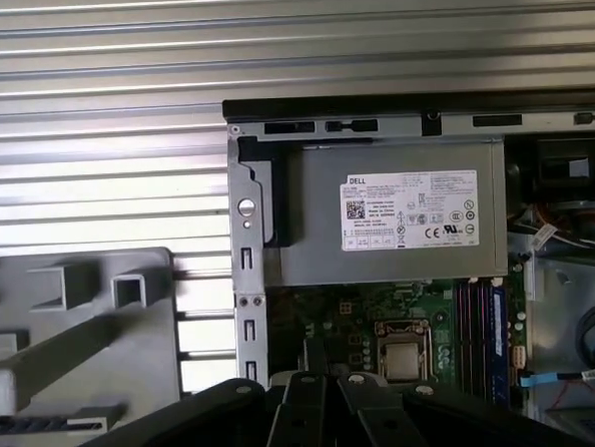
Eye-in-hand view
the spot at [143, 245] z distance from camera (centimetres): 38
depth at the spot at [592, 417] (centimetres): 38
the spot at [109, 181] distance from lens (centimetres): 38
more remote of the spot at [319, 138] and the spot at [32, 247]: spot at [32, 247]
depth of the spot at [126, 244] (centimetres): 38
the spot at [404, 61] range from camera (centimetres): 37
